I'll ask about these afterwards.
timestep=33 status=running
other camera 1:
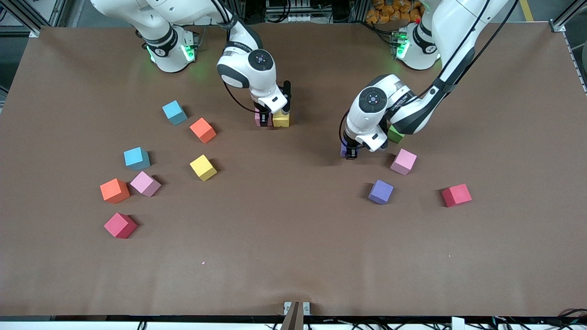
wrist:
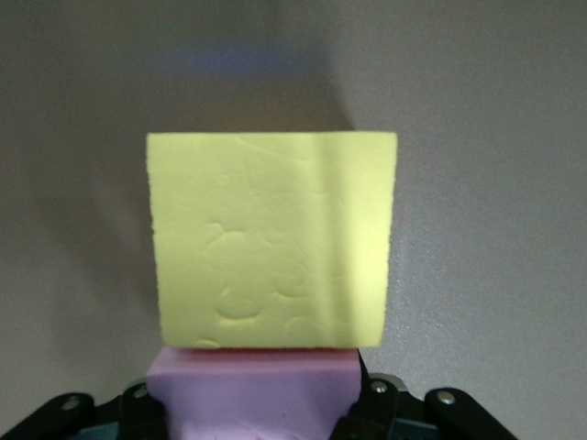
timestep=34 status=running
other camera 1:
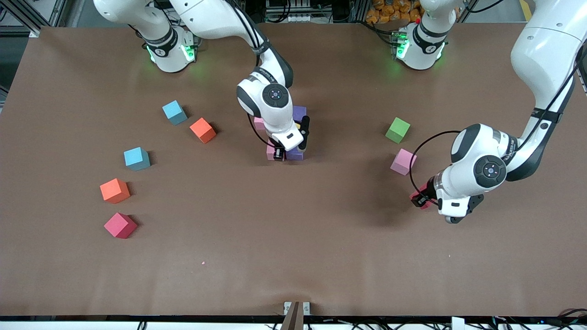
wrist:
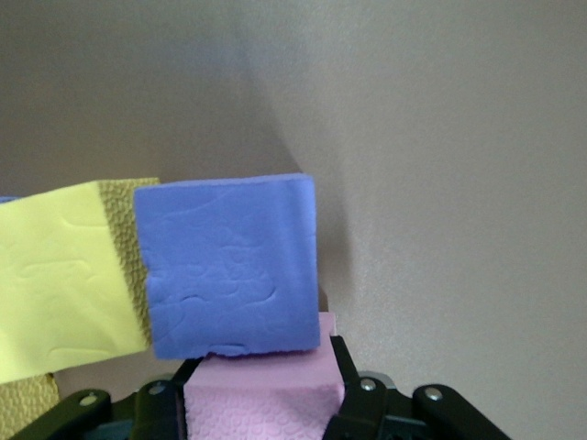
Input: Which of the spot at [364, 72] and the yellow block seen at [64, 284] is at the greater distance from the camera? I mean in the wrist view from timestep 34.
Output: The spot at [364, 72].
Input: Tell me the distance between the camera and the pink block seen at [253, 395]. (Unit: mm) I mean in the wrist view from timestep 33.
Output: Approx. 99 millimetres.
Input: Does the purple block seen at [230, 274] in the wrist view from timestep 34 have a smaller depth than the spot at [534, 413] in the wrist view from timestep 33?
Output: Yep.
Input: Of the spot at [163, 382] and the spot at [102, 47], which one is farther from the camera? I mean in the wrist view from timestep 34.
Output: The spot at [102, 47].
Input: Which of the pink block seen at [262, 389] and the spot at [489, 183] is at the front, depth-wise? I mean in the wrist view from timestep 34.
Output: The pink block seen at [262, 389].
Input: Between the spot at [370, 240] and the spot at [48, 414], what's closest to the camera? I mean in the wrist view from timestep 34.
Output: The spot at [48, 414].
